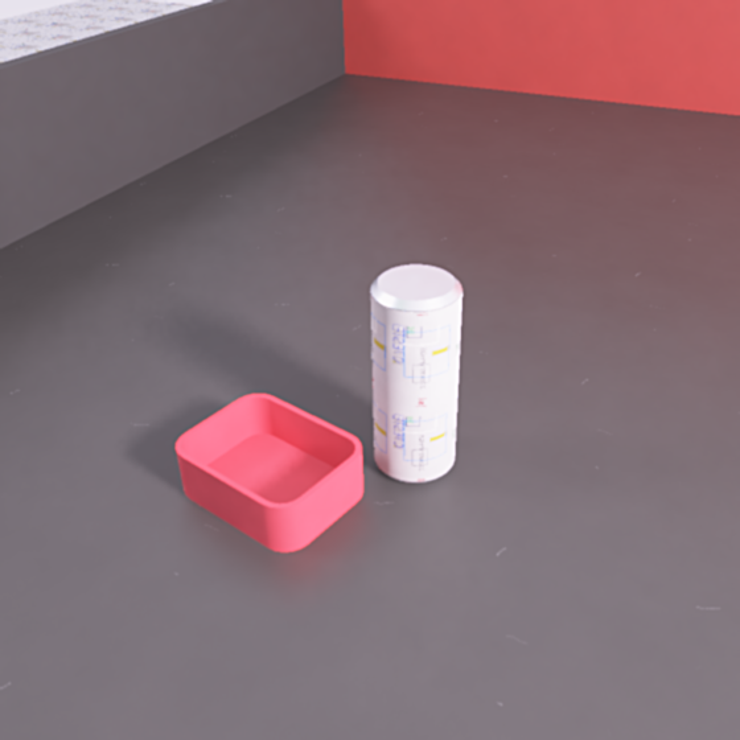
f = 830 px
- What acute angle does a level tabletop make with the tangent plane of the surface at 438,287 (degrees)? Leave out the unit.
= 0
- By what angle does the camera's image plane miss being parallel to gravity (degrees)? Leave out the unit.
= 34
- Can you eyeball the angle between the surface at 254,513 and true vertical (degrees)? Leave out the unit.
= 0
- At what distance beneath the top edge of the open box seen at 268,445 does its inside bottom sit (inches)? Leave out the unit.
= 1.2
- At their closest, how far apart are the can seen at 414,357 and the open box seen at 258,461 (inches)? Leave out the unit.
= 0.6
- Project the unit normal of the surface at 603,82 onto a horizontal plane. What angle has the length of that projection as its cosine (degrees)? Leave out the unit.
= 0
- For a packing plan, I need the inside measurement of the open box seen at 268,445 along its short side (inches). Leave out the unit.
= 2.9
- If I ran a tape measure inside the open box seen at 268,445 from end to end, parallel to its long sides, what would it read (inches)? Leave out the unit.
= 3.8
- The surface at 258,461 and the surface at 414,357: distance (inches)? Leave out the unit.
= 5.6
